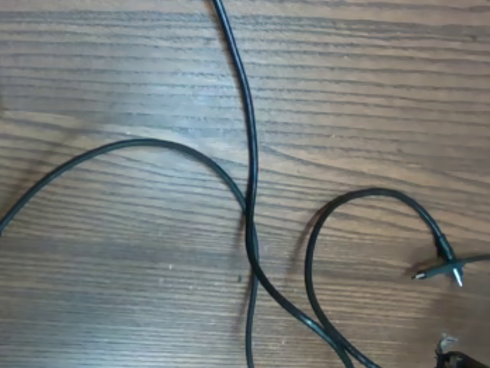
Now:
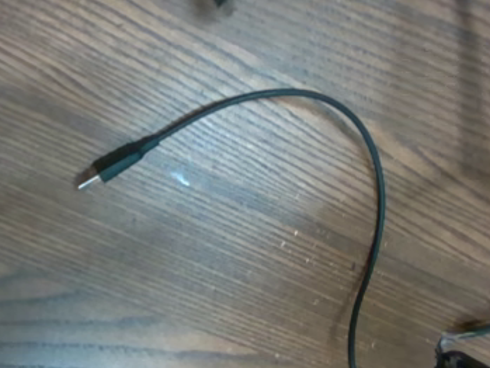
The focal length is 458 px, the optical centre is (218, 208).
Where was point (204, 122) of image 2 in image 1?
[41, 196]
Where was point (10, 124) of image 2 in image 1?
out of view
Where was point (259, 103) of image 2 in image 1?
[90, 160]
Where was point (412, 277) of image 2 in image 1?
[303, 270]
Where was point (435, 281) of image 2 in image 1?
[329, 266]
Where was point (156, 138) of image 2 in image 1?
out of view
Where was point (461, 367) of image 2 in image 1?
on the gripper
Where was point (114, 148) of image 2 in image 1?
out of view
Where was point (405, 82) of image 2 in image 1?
[236, 89]
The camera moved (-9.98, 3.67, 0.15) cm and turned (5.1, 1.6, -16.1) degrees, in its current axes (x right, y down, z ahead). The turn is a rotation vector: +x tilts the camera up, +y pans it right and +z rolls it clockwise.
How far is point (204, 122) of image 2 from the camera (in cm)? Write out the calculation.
Same point in image 1: (41, 196)
Lens distortion: small
With the camera's turn undone = (41, 196) rotated by (-5.1, -1.6, 16.1) degrees = (32, 186)
Parallax in x = 32 − 204 = -172 px
Pixels from centre = 32 − 218 = -186 px
Depth = (focal length × move right − pixels from centre × move ahead) / parallax = (458 × (-9.98) − (-186) × 0.15) / (-172) = (-4570.84 − (-27.9)) / (-172) = -4542.94 / (-172) = 26.4 cm
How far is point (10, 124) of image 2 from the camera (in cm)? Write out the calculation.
Same point in image 1: out of view, so can't triangulate
Depth by eye ≈ 24.2 cm
